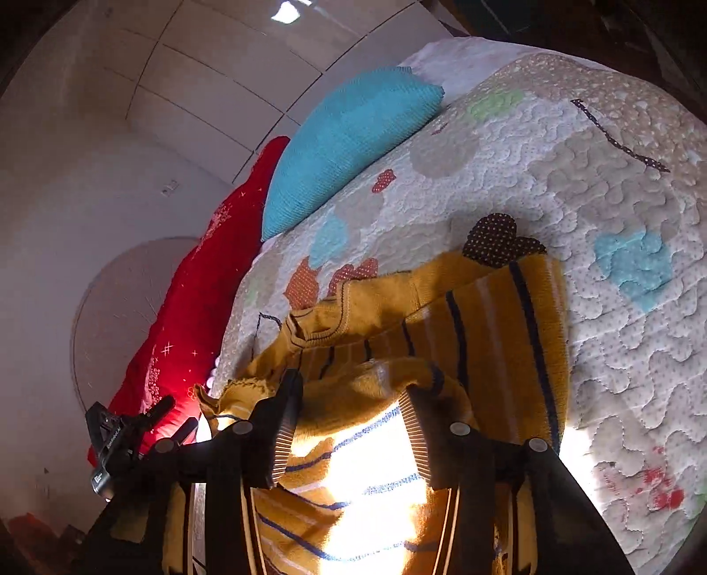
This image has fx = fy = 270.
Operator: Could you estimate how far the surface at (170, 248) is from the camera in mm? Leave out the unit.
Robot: 1496
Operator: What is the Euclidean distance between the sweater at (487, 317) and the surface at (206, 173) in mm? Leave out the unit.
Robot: 2528
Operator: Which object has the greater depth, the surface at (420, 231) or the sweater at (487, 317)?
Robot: surface at (420, 231)
